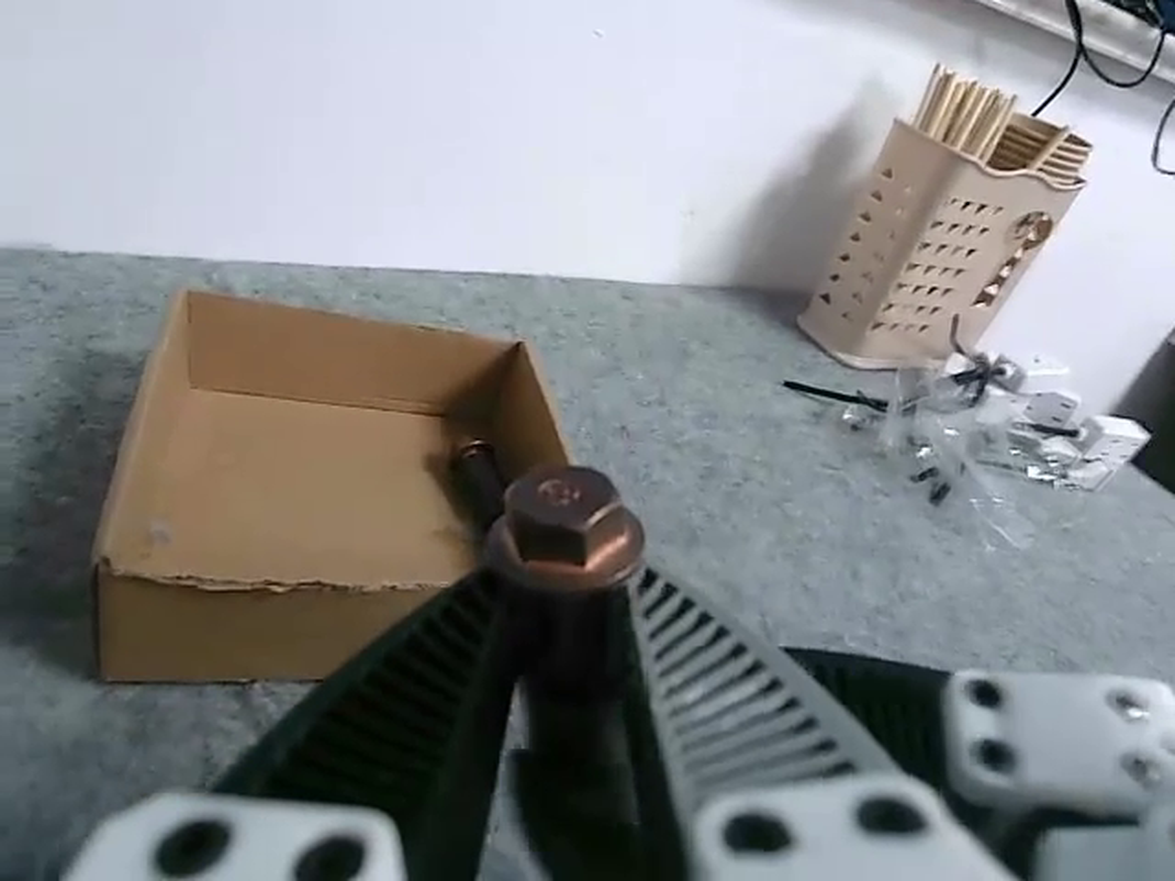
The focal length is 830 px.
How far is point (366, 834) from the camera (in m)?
0.072
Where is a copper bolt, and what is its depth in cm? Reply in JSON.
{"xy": [566, 524], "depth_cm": 11.2}
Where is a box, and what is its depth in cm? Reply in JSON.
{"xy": [278, 468], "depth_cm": 32.4}
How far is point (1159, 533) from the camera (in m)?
0.546
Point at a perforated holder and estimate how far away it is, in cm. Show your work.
Location: (946, 228)
Opposite edges: (885, 367), (982, 166)
Apparent span = √((982 − 885)² + (367 − 166)²) = 223 px
Physical span ≈ 15.3 cm
Depth = focal length × physical span ÷ apparent span = 830 × 15.3 ÷ 223 = 56.9 cm
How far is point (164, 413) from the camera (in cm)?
30.3
